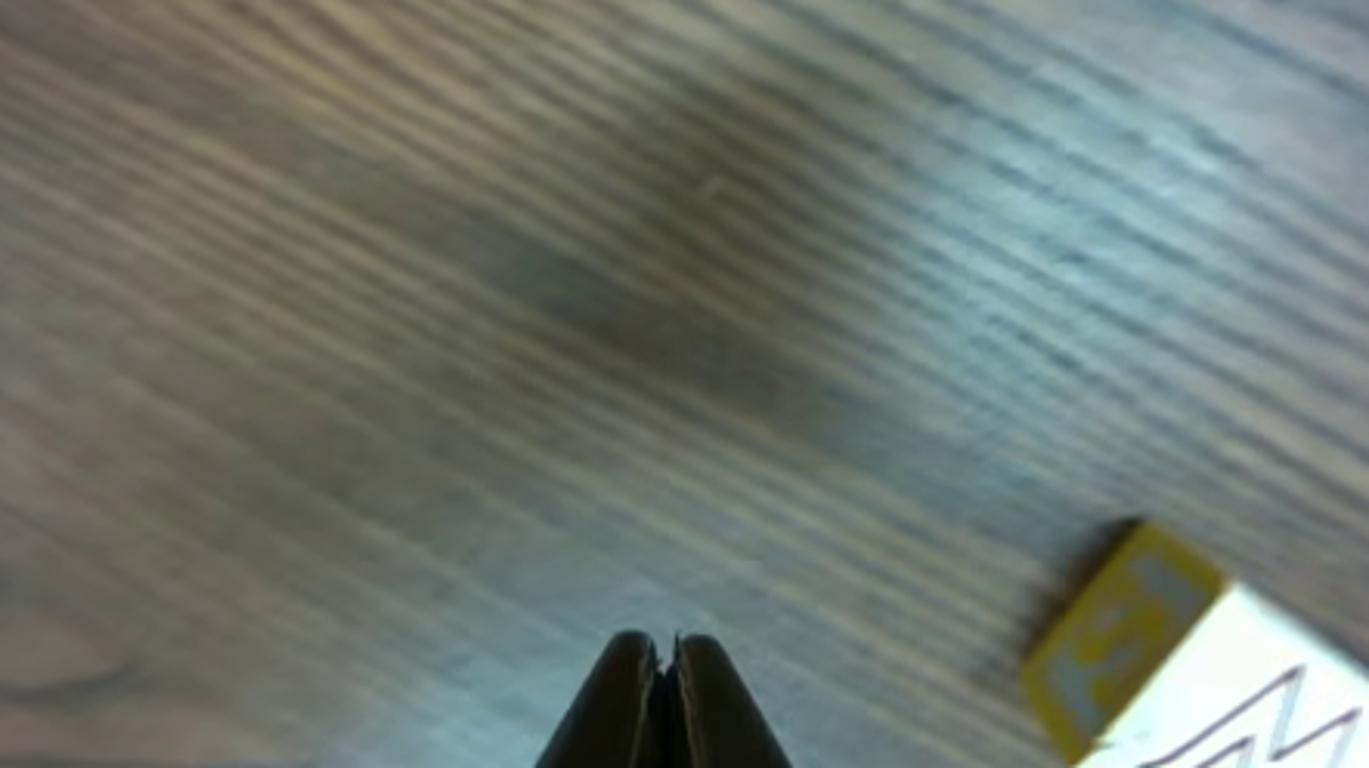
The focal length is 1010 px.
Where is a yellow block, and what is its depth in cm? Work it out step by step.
Location: (1153, 589)
Endpoints: (1044, 720), (1187, 549)
Size in pixels = √((1187 - 1044)² + (720 - 549)²) = 223 px
Actual size ≈ 2.8 cm
Distance = focal length · actual size / size in pixels = 1010 · 2.8 / 223 = 12.7 cm
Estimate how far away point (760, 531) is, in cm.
14.7
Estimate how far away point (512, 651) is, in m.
0.15
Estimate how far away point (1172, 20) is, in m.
0.14
